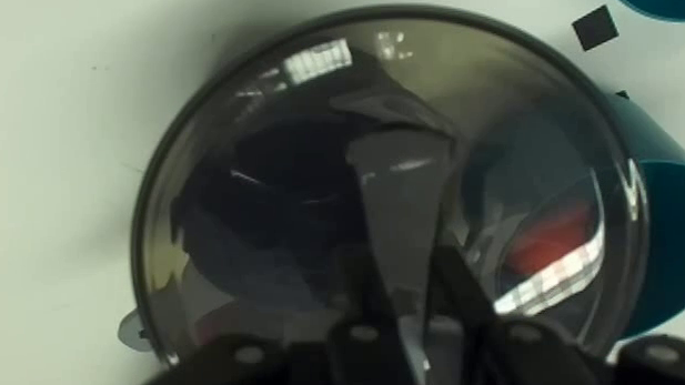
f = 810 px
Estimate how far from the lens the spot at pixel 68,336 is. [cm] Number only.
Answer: 48.5
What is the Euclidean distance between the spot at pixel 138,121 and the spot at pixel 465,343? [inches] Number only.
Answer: 12.0
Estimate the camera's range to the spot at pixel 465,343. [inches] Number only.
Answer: 5.5
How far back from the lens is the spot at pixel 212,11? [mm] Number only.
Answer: 384
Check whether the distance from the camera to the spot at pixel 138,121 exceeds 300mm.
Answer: Yes.
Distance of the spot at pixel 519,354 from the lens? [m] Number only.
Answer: 0.125
